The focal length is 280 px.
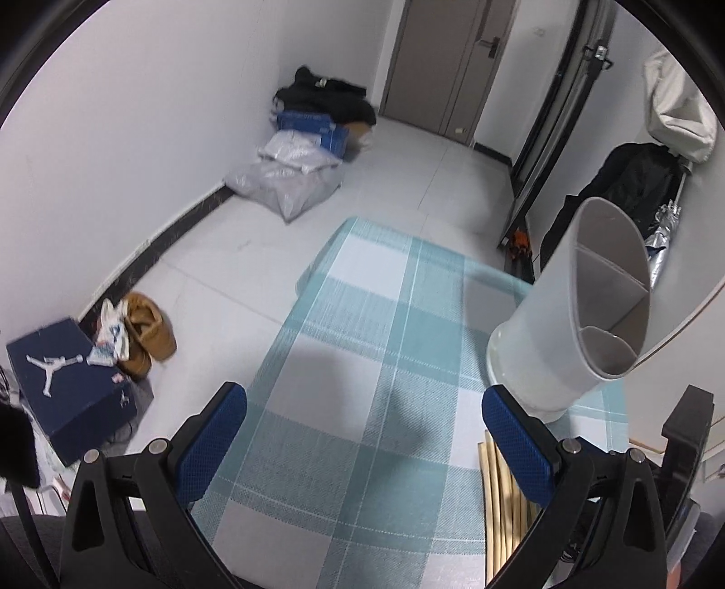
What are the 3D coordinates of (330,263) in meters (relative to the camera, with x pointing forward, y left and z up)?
(0.285, 0.033, 0.048)

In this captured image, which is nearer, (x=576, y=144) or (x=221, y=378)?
(x=221, y=378)

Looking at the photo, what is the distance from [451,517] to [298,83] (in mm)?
1416

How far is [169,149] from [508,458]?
3.302 feet

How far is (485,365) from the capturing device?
24.9 centimetres

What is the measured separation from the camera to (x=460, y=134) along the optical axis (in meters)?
1.98

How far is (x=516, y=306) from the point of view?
308 mm

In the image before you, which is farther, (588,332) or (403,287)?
(403,287)

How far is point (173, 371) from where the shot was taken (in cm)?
57.5

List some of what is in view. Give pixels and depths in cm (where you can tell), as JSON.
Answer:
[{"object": "pale tiled floor", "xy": [399, 181], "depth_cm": 130.4}, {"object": "brown door", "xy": [449, 68]}, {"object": "chopsticks", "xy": [503, 499], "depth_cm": 16.6}, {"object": "dark blue shoebox", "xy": [68, 376]}, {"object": "holder", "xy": [585, 308], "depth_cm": 17.7}]

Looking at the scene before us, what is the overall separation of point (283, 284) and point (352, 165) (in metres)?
0.88

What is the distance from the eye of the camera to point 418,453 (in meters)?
0.19

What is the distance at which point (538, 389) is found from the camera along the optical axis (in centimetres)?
18.4

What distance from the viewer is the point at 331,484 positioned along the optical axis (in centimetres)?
16.6

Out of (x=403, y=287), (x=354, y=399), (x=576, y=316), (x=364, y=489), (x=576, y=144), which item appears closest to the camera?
(x=576, y=316)

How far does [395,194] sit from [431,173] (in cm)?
43.8

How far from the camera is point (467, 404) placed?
0.22 meters

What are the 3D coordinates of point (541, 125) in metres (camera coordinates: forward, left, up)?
(1.374, -1.295, 1.330)
